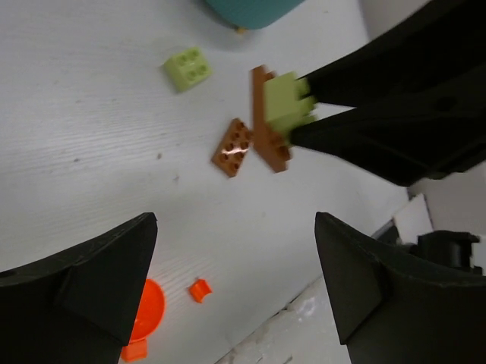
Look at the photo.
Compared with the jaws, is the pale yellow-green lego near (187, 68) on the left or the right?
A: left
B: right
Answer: A
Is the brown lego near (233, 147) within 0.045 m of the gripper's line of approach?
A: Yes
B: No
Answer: B
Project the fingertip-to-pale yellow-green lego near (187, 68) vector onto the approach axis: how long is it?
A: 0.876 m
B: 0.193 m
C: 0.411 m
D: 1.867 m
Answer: B
